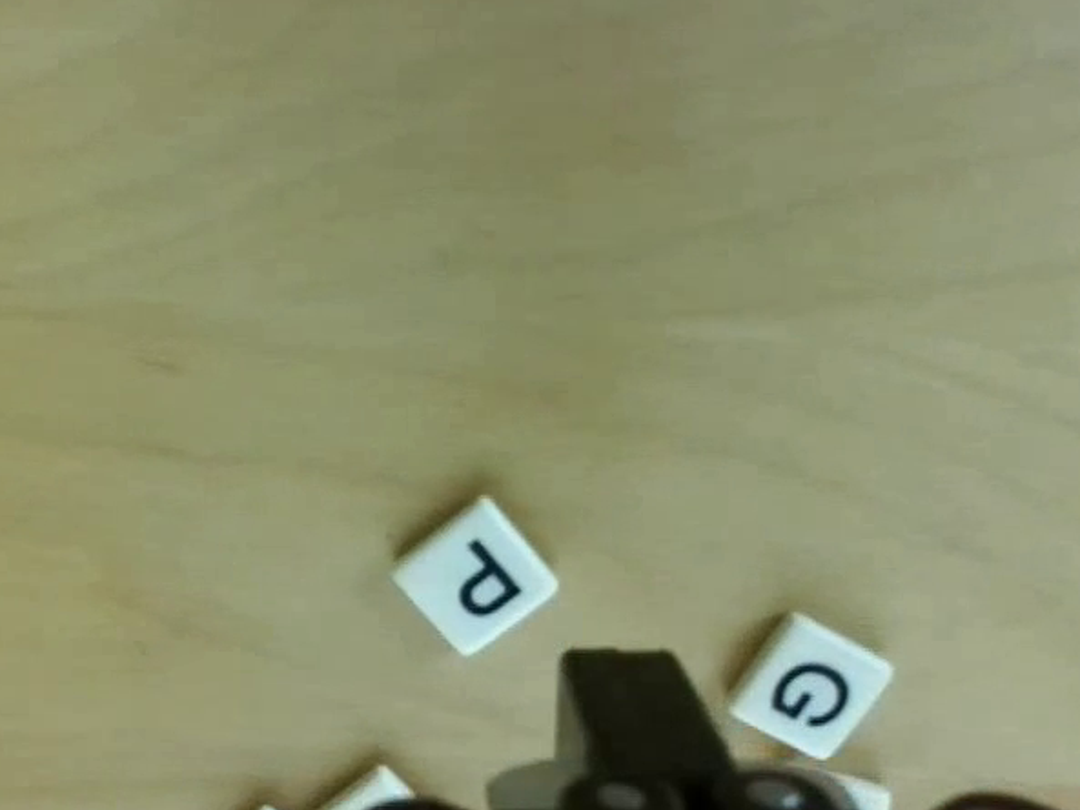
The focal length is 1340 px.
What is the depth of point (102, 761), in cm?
21.8
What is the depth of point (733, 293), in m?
0.186
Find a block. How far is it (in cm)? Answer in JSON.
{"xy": [472, 574], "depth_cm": 20.0}
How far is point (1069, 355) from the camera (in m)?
0.189
